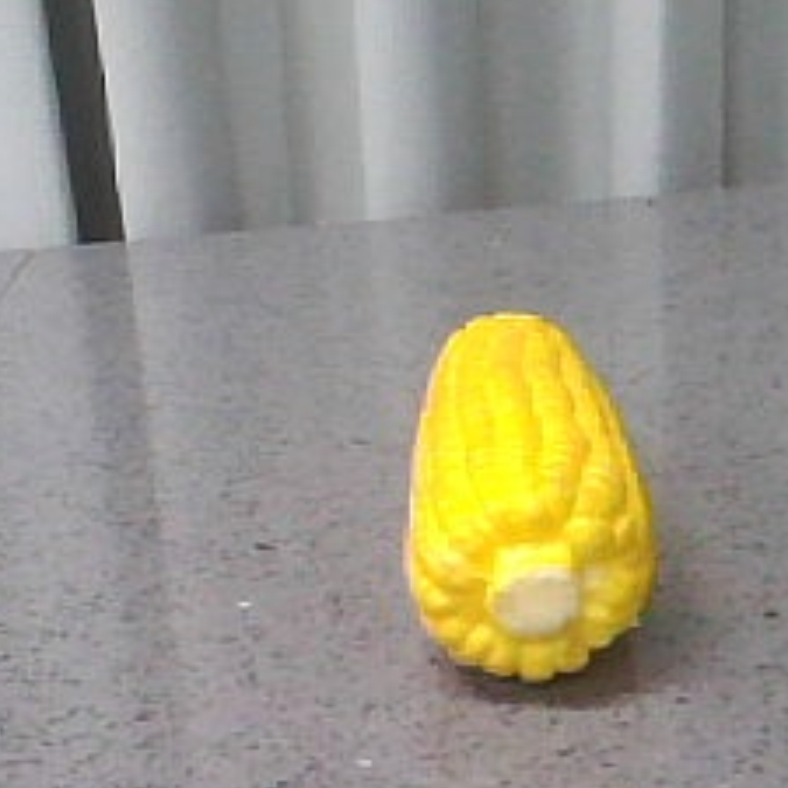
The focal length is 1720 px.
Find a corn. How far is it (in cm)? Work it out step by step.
Location: (530, 499)
Edges: (411, 497), (649, 497)
Apparent span = 649 − 411 = 238 px
Real span ≈ 4.9 cm
Distance = focal length × real span / apparent span = 1720 × 4.9 / 238 = 35.4 cm
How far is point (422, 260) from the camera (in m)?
0.69
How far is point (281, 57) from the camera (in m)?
0.76
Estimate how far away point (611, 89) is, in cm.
73.7
